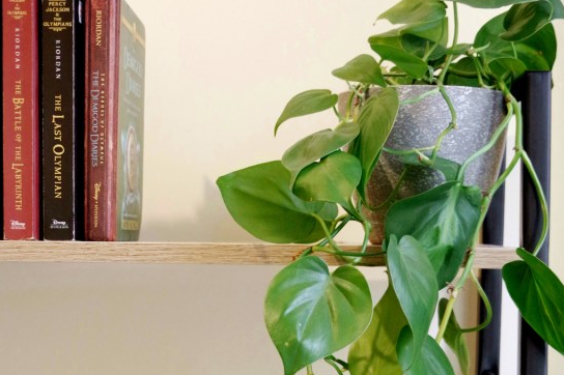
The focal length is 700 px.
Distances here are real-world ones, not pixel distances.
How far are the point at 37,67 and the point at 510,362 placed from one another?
2.57ft

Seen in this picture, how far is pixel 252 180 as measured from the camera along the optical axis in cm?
71

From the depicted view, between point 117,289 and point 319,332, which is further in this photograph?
point 117,289

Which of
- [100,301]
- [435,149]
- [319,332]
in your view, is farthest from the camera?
[100,301]

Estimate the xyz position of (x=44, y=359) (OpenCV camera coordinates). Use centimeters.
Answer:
(-35, 26, 104)

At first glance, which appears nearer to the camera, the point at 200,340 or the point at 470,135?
the point at 470,135

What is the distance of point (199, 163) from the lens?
1050 mm

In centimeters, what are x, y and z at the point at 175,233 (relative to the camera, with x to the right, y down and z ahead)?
(-16, 7, 104)

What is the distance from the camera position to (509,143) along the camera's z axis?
105cm

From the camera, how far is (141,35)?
0.93m

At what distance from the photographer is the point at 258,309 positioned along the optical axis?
1050mm

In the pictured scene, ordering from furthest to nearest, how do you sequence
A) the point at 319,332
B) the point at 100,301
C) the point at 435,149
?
the point at 100,301 → the point at 435,149 → the point at 319,332

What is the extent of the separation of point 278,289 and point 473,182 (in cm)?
28

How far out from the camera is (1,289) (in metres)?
1.04

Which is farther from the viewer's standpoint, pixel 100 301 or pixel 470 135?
pixel 100 301

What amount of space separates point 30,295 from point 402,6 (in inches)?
27.1

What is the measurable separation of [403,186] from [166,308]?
47 centimetres

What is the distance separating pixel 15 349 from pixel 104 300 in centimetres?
15

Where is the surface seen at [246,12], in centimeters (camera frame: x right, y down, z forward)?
(-5, -26, 106)

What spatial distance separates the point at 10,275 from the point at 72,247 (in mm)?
362

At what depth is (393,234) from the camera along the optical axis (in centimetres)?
62

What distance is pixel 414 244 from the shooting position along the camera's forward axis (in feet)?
2.02

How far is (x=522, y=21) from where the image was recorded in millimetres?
700
